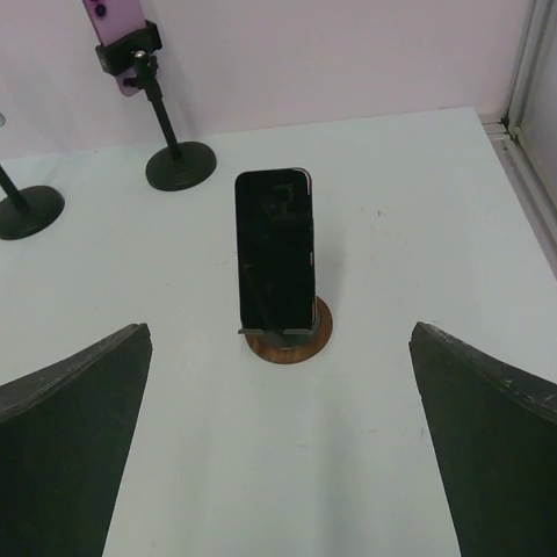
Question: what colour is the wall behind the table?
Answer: the wall is a pale pink.

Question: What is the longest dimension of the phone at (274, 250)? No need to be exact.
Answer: 17 cm

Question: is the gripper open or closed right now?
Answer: it's open

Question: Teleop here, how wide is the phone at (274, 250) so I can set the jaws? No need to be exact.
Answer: 7 cm

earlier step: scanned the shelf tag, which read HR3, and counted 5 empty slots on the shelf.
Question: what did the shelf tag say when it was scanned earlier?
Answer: the shelf tag said HR3.

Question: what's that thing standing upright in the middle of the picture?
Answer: it's a phone resting on a small stand with a round base.

